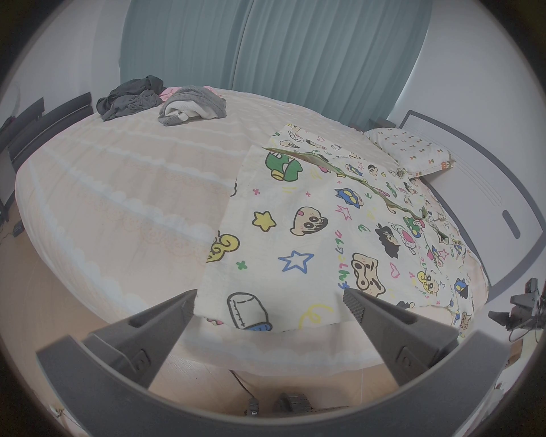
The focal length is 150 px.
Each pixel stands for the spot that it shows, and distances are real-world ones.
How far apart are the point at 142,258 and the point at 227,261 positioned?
7.2 cm

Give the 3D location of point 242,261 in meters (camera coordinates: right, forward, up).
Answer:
(-0.022, 0.109, -0.032)

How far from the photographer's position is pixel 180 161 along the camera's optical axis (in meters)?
0.179

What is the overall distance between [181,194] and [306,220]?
13.7cm

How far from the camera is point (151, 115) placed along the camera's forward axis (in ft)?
0.963

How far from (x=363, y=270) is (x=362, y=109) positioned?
186.5cm

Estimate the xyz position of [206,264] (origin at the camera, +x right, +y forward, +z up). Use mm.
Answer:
(-47, 98, -33)

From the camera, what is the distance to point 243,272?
10.3 cm

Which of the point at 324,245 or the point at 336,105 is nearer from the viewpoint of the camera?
the point at 324,245

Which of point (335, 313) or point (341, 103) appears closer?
point (335, 313)

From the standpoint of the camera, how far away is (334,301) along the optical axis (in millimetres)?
101

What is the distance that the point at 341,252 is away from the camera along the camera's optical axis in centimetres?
13.2

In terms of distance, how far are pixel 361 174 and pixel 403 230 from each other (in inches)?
6.60

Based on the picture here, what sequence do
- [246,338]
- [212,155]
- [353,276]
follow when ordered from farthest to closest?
[212,155]
[353,276]
[246,338]

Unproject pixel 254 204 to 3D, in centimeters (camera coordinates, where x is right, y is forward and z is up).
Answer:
(-1.8, 14.6, 1.4)

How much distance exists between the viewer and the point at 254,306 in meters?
0.087

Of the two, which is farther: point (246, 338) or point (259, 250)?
point (259, 250)

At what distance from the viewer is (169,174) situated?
0.514 ft

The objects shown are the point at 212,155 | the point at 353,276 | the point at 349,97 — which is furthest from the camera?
the point at 349,97

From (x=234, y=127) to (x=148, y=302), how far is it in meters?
0.356

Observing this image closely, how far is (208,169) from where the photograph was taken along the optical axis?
0.179 meters

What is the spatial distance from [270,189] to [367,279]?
137 millimetres

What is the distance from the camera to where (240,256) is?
0.111 meters
